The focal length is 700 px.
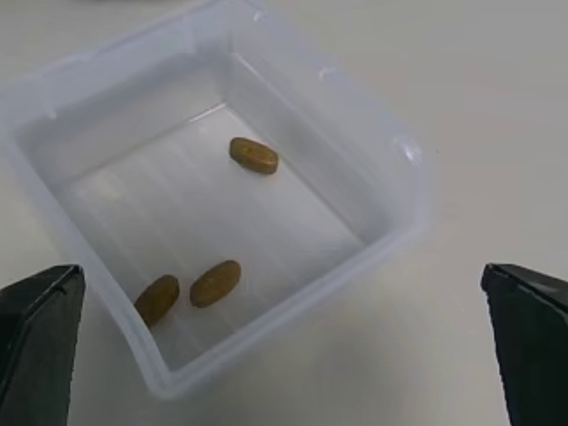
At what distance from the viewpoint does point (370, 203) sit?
0.211 metres

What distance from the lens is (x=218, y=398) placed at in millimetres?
176

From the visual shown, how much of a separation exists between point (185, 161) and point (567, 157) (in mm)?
122

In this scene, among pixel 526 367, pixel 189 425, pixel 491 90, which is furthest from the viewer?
pixel 491 90

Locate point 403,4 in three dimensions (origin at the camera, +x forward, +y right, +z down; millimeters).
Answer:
(277, 45, -80)

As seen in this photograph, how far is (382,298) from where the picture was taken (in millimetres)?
196

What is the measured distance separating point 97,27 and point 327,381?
163 millimetres

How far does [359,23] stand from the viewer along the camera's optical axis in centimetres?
26.9

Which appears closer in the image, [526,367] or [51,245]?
[526,367]

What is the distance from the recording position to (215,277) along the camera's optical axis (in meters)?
0.191

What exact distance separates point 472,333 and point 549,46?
0.127 metres

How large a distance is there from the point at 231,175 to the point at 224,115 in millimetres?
27

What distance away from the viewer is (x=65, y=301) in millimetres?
107

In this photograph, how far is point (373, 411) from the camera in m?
0.175

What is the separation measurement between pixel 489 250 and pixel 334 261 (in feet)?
0.149

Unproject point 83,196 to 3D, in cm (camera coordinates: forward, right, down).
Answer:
(20.8, -6.1, -0.5)

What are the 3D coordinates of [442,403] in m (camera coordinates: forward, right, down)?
(0.177, 0.040, 0.048)

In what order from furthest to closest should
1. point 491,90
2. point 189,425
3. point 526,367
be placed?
point 491,90 → point 189,425 → point 526,367

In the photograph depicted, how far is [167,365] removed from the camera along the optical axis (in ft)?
0.591

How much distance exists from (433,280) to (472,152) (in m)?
0.053

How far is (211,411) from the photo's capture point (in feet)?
0.570

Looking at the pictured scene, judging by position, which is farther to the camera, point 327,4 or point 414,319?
point 327,4
